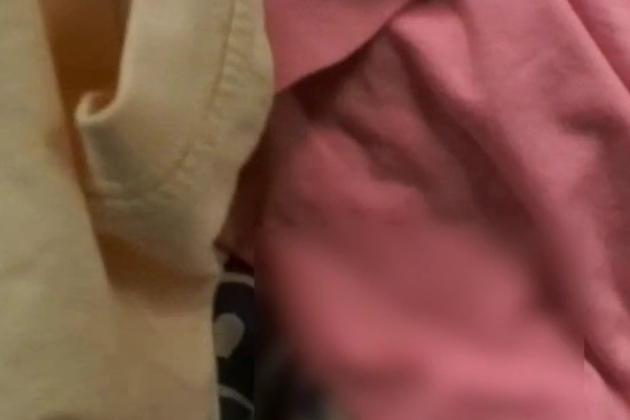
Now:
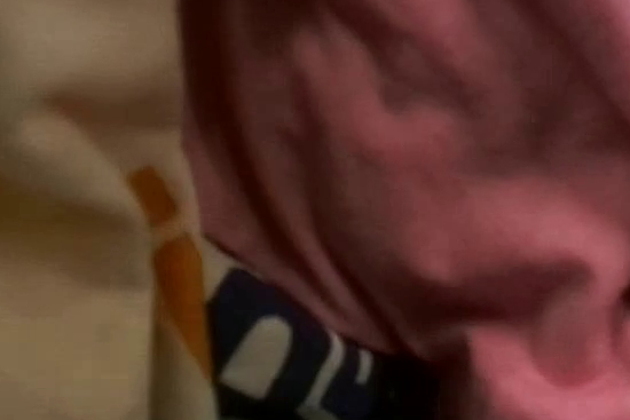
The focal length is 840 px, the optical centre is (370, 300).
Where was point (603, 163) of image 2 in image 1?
[521, 238]
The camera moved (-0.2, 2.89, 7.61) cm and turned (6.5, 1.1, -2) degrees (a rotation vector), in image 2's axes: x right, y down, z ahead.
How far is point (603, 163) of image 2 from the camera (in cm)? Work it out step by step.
Match in image 1: (521, 238)
Lens distortion: small
Corrected for the turn = (521, 238) rotated by (-6.5, -1.1, 2) degrees = (505, 338)
Shift in y = 338 - 163 = 175 px
Pixels from centre = 338 - 300 = 38 px
Depth = (focal length · move down - pixels from centre · move ahead) / shift = (840 · 2.89 - 38 · 7.61) / 175 = (2427.6 - 289.18) / 175 = 2138.42 / 175 = 12.2 cm
